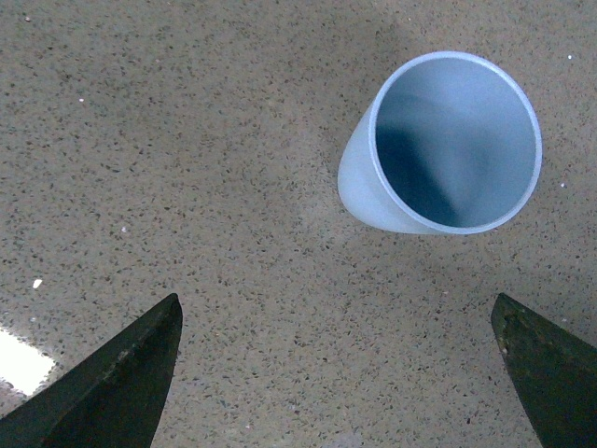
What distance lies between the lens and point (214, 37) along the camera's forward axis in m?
0.246

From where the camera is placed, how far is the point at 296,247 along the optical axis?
241 mm

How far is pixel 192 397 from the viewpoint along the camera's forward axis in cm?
22.3

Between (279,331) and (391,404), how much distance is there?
0.088 meters

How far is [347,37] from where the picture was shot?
0.262 meters

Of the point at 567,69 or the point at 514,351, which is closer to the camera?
the point at 514,351

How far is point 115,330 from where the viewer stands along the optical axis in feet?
0.718

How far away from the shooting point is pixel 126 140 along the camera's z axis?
0.755 feet

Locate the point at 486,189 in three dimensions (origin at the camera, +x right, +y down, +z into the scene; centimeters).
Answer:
(9.3, -1.9, 18.3)

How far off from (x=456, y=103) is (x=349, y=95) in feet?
0.296

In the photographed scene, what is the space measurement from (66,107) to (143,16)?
0.254ft

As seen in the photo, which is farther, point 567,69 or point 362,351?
point 567,69

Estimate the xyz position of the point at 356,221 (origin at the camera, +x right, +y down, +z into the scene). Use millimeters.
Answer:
(39, -5, 249)

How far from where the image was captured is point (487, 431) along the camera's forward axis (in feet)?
0.810

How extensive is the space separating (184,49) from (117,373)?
22.8cm

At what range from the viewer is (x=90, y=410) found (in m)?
0.063

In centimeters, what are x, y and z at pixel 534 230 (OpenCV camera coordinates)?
(17.3, 0.0, 27.0)

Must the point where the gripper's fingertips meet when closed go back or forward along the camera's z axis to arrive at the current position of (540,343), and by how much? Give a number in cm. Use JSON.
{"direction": "back", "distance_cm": 2.0}

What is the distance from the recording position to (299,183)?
0.803 feet

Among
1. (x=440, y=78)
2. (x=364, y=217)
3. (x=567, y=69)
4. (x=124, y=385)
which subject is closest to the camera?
(x=124, y=385)

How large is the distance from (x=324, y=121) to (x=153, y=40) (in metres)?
0.123

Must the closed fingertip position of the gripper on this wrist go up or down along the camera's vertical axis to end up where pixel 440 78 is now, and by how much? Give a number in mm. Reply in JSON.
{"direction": "up", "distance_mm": 90}

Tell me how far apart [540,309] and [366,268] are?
13.4cm

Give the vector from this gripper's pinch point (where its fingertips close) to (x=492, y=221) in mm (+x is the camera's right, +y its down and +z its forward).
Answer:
(71, -25, 50)

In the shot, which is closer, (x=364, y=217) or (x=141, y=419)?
(x=141, y=419)

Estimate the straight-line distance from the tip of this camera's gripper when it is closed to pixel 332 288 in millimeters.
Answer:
142

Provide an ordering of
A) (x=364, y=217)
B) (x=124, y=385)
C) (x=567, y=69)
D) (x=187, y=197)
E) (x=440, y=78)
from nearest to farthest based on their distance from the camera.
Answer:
(x=124, y=385)
(x=440, y=78)
(x=364, y=217)
(x=187, y=197)
(x=567, y=69)
